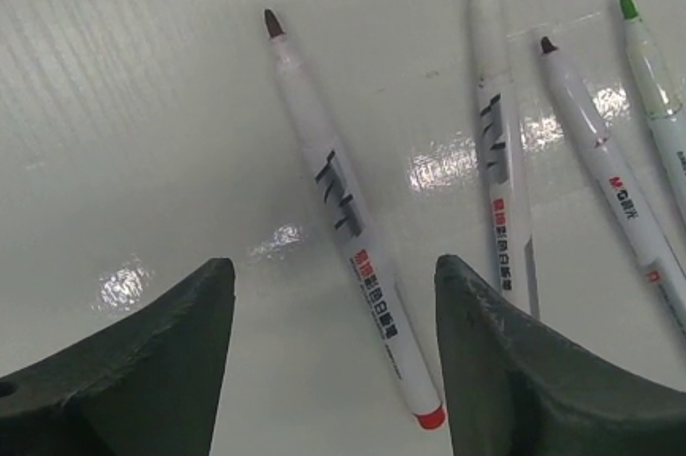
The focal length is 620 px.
Q: How far must I translate sideways so my jaws align with the thin white pen located at (503,163), in cm?
A: right by 4.5
Q: The red cap located at (431,420) sideways from the fingers: how far, in cm?
A: right by 2.8
